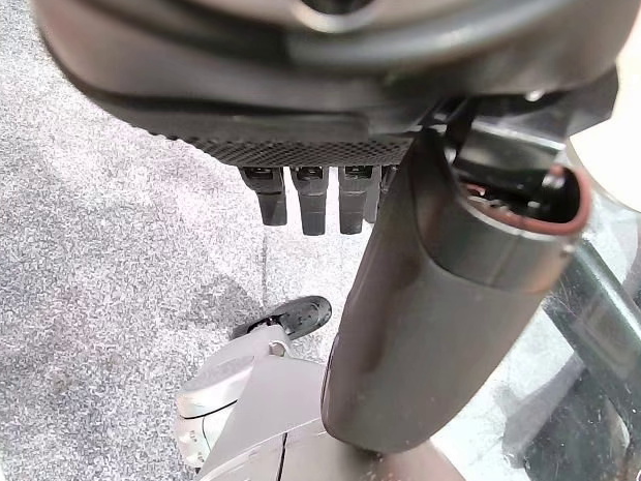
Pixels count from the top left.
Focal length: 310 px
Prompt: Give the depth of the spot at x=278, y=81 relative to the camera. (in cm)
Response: 4.7 centimeters.

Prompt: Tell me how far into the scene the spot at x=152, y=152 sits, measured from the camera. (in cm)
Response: 58.2 centimeters.

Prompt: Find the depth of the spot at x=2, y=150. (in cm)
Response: 53.6 centimeters.

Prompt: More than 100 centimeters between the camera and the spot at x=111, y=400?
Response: No.

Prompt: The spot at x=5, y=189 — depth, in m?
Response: 0.520 meters.

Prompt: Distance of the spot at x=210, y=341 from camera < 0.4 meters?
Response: No.

